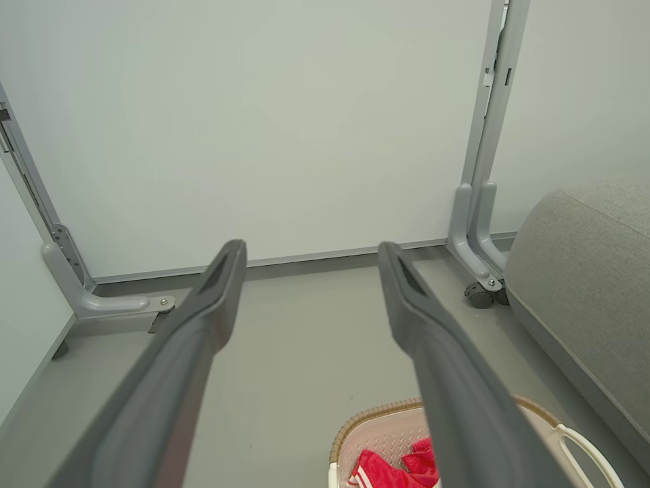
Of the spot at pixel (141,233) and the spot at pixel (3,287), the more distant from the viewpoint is the spot at pixel (141,233).
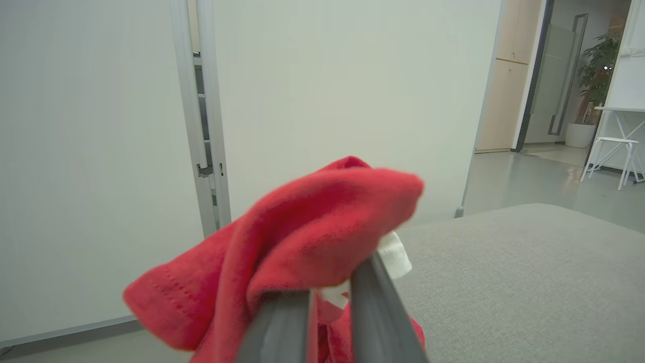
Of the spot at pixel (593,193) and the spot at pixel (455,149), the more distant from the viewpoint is the spot at pixel (593,193).
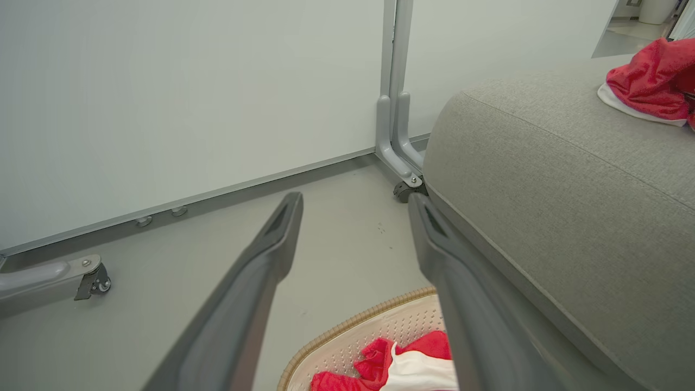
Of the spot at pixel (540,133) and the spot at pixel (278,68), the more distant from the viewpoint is the spot at pixel (278,68).
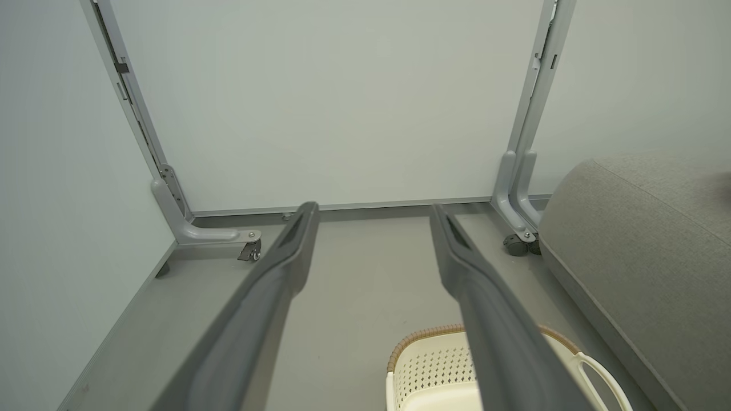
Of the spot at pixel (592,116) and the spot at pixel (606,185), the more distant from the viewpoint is the spot at pixel (592,116).
